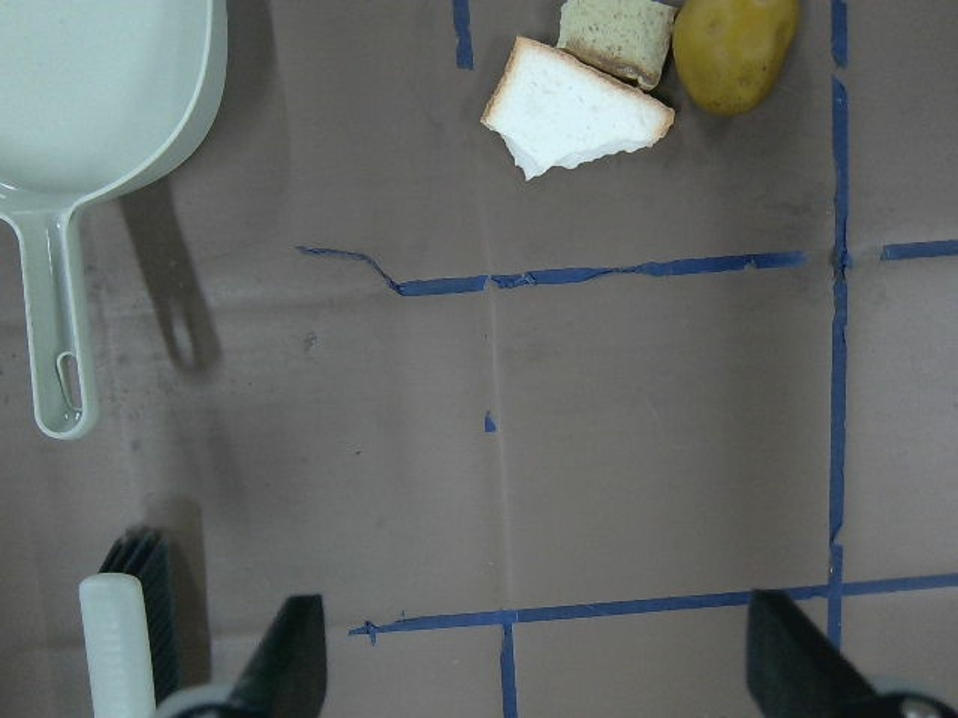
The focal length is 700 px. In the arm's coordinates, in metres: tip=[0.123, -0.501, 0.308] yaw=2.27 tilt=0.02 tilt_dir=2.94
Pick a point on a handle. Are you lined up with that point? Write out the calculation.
Handle: pixel (51, 261)
Going straight down, the gripper lands at: (493, 399)
Error right in the picture ≈ -0.247 m
Error up in the picture ≈ 0.096 m
Picture right, in the arm's axes = (cos(yaw), sin(yaw)) = (cos(2.27), sin(2.27)) = (-0.644, 0.765)
Picture up, in the arm's axes = (-sin(yaw), cos(yaw)) = (-0.765, -0.644)
Move = error right × picture right + error up × picture up = -0.247 × (-0.644, 0.765) + 0.096 × (-0.765, -0.644) = (0.086, -0.251) m
New position = tip + move = (0.123, -0.501) + (0.086, -0.251) = (0.209, -0.752) m
Distance to move = √(0.086² + (-0.251)²) = 0.265 m
Lined up (within 0.02 m)? 0.265 ≥ 0.02, so no
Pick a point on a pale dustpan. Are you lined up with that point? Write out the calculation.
Pale dustpan: pixel (111, 83)
Going straight down, the gripper lands at: (493, 399)
Error right in the picture ≈ -0.235 m
Error up in the picture ≈ 0.210 m
Picture right, in the arm's axes = (cos(yaw), sin(yaw)) = (cos(2.27), sin(2.27)) = (-0.644, 0.765)
Picture up, in the arm's axes = (-sin(yaw), cos(yaw)) = (-0.765, -0.644)
Move = error right × picture right + error up × picture up = -0.235 × (-0.644, 0.765) + 0.210 × (-0.765, -0.644) = (-0.009, -0.315) m
New position = tip + move = (0.123, -0.501) + (-0.009, -0.315) = (0.114, -0.816) m
Distance to move = √((-0.009)² + (-0.315)²) = 0.315 m
Lined up (within 0.02 m)? 0.315 ≥ 0.02, so no
